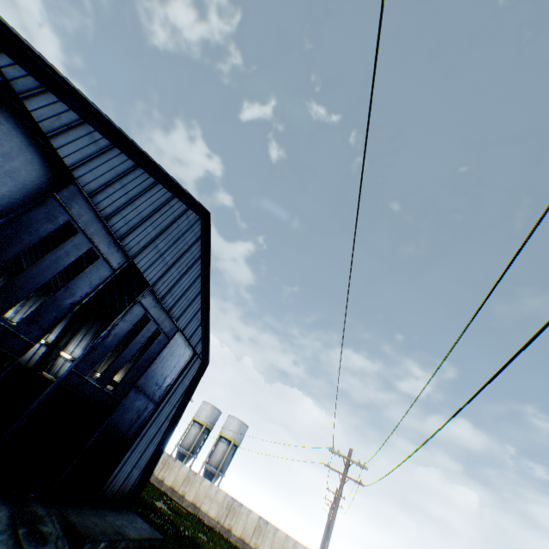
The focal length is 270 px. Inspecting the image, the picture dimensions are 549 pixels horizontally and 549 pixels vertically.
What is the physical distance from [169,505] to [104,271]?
102ft

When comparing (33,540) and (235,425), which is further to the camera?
(235,425)

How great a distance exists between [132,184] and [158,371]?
12.4m

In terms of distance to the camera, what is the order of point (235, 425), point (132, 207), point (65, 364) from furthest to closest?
1. point (235, 425)
2. point (65, 364)
3. point (132, 207)

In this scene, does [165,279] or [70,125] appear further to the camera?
[165,279]

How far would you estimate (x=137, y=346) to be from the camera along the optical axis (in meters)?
16.6

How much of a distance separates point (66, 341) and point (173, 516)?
20590 millimetres

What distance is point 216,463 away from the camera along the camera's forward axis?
43031mm

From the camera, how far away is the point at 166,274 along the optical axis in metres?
17.5

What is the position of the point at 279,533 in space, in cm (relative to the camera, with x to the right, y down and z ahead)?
(55, 3030, 3216)

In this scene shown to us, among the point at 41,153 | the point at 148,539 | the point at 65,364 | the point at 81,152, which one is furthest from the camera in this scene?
the point at 65,364

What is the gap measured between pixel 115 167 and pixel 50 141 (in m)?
2.71

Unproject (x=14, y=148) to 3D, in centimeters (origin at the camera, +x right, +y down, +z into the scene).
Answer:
(-943, -455, 995)

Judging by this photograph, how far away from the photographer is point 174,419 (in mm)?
22172

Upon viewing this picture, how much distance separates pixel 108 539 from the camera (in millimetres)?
13758

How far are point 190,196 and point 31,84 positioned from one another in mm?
8536

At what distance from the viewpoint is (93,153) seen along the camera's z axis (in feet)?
39.1

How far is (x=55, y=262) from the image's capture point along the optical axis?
452 inches

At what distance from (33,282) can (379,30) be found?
45.2ft

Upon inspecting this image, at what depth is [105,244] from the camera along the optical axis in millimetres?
13258

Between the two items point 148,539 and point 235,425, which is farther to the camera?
point 235,425

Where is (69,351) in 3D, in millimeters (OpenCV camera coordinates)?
(-20980, 7840, 28031)

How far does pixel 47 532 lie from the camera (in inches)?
464
